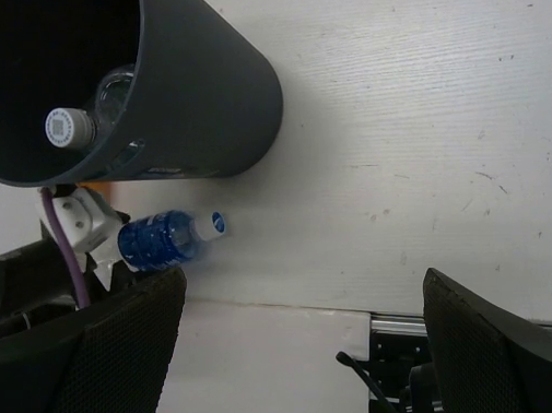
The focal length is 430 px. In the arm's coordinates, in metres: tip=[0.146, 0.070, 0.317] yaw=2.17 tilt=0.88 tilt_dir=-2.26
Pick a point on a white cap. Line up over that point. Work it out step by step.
White cap: at (71, 130)
Going straight down, the gripper lands at: (409, 231)
Offset right in the image ≈ -0.224 m
Offset up in the image ≈ 0.079 m
Image right, in the arm's axes = (cos(yaw), sin(yaw)) = (cos(2.17), sin(2.17)) = (-0.564, 0.826)
Image up, in the arm's axes = (-sin(yaw), cos(yaw)) = (-0.826, -0.564)
Move = offset right × image right + offset up × image up = -0.224 × (-0.564, 0.826) + 0.079 × (-0.826, -0.564) = (0.061, -0.230) m
Goal = tip + move = (0.146, 0.070) + (0.061, -0.230) = (0.207, -0.160) m
Distance to move = √(0.061² + (-0.230)²) = 0.238 m
Lined up before the move (within 0.02 m)? 0.238 ≥ 0.02, so no
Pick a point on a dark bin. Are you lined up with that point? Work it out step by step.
Dark bin: at (54, 24)
Going straight down, the gripper lands at: (409, 231)
Offset right in the image ≈ -0.271 m
Offset up in the image ≈ 0.172 m
Image right, in the arm's axes = (cos(yaw), sin(yaw)) = (cos(2.17), sin(2.17)) = (-0.564, 0.826)
Image up, in the arm's axes = (-sin(yaw), cos(yaw)) = (-0.826, -0.564)
Move = offset right × image right + offset up × image up = -0.271 × (-0.564, 0.826) + 0.172 × (-0.826, -0.564) = (0.011, -0.321) m
Goal = tip + move = (0.146, 0.070) + (0.011, -0.321) = (0.157, -0.251) m
Distance to move = √(0.011² + (-0.321)²) = 0.321 m
Lined up (within 0.02 m)? 0.321 ≥ 0.02, so no
